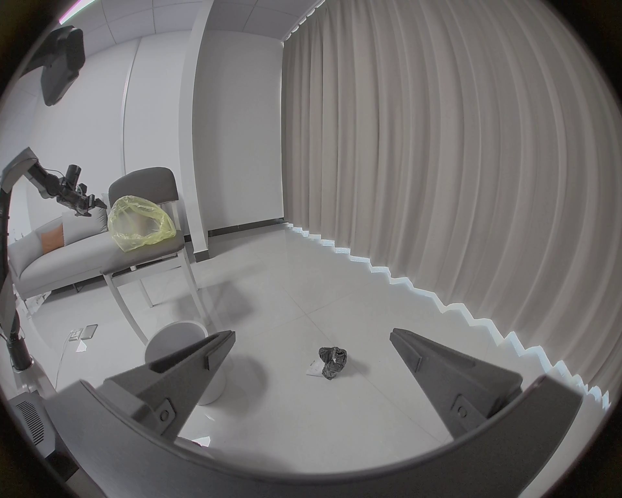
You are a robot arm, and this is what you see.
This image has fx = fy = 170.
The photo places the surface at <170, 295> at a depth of 92 centimeters.
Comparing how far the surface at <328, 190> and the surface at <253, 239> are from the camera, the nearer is the surface at <328, 190>.
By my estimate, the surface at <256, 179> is 208 centimeters from the camera.
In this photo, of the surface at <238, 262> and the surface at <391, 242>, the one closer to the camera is the surface at <391, 242>.
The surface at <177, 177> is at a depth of 153 centimeters.
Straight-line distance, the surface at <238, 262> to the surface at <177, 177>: 133 centimeters.
